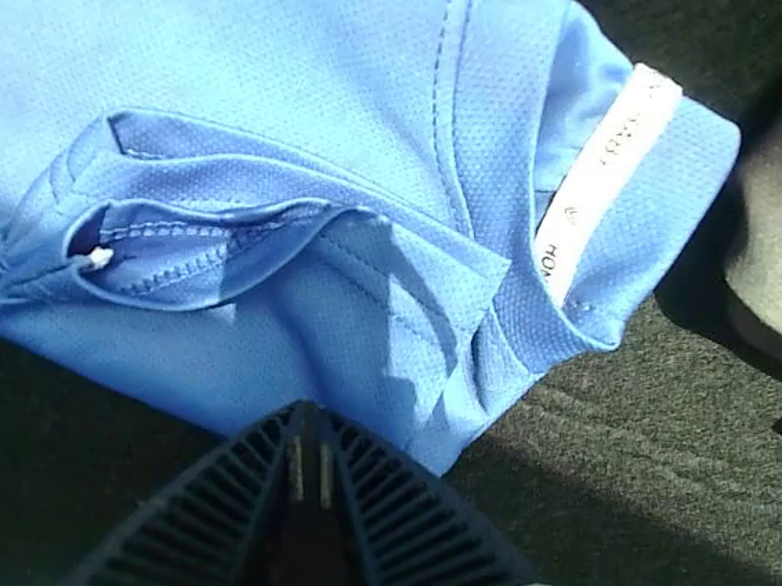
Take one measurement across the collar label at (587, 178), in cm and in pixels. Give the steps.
Physical size ≈ 1.3 cm
Edges: (570, 168), (617, 196)
Apparent size = sqrt((617 - 570)^2 + (196 - 168)^2) = 55 px
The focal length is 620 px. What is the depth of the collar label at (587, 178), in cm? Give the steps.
Distance from the camera = focal length * physical size / apparent size = 620 * 1.3 / 55 = 14.7 cm
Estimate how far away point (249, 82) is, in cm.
13.8
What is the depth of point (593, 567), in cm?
21.5
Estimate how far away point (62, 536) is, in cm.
21.6
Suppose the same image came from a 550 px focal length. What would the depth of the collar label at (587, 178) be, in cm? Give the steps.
Distance from the camera = focal length * physical size / apparent size = 550 * 1.3 / 55 = 13.0 cm
